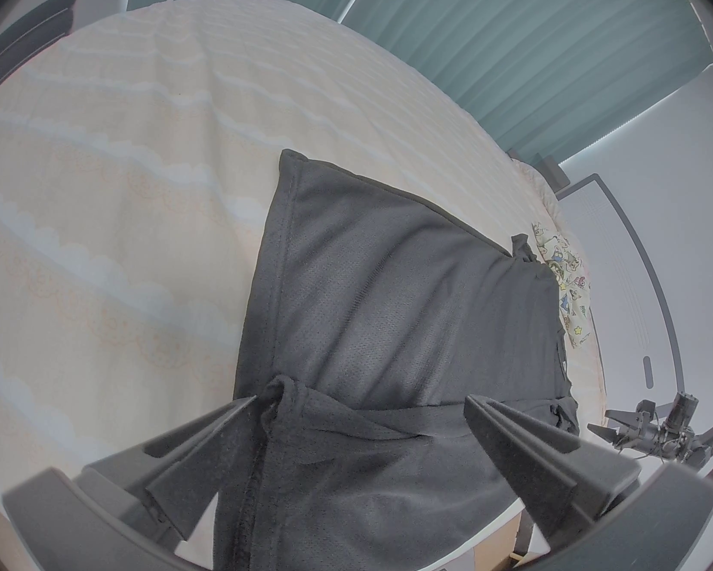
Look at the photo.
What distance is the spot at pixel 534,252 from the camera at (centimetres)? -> 47.9 centimetres
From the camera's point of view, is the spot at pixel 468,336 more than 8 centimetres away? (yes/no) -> Yes
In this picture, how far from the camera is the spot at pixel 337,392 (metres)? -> 0.111 metres
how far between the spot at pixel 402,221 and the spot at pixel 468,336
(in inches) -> 4.7 inches
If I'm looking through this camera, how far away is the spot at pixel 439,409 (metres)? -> 0.139 metres
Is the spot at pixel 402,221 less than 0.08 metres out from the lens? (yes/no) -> No
